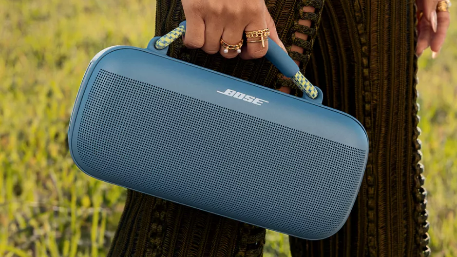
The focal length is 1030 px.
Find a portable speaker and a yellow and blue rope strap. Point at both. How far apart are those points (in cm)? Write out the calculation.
Portable speaker: pixel (218, 140), depth ~ 87.6 cm
Yellow and blue rope strap: pixel (295, 77), depth ~ 91.7 cm
Difference across the image ~ 8.6 cm
Depth difference = 91.7 - 87.6 = 4.1 cm
Distance = sqrt(difference across the image**2 + depth difference**2) = sqrt(8.6**2 + 4.1**2) = 9.5 cm
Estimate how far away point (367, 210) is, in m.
1.068
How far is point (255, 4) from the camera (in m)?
0.869
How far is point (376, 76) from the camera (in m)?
1.047
